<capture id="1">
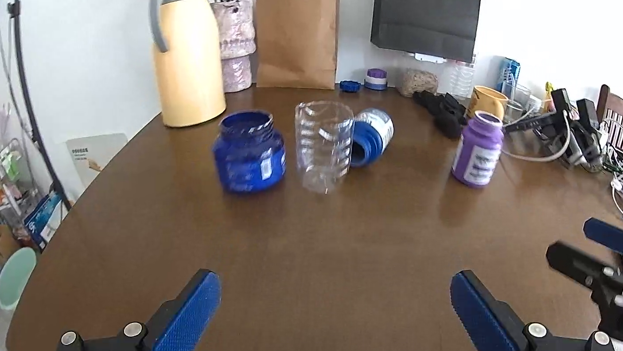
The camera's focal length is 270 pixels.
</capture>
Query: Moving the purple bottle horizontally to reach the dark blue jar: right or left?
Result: left
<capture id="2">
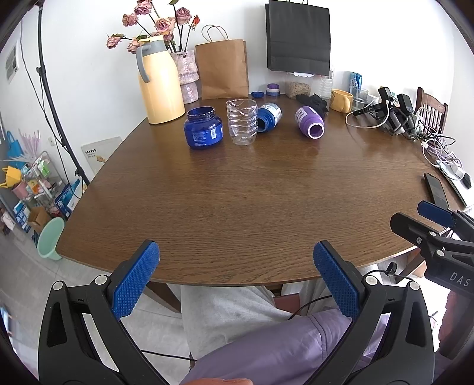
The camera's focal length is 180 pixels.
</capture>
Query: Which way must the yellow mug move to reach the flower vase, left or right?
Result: left
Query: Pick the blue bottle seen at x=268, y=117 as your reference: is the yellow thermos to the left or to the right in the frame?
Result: left
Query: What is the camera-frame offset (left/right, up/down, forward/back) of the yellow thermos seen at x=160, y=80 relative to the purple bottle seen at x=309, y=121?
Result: left: 15.5 inches; up: 6.7 inches; forward: 2.5 inches
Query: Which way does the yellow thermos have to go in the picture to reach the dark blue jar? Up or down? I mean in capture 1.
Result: down
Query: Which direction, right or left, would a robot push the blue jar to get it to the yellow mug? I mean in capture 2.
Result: right
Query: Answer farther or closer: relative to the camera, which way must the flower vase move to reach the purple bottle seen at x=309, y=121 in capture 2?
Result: closer
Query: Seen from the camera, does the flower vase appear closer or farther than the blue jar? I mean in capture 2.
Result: farther
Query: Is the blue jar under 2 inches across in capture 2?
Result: no
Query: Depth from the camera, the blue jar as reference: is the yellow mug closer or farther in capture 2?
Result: farther
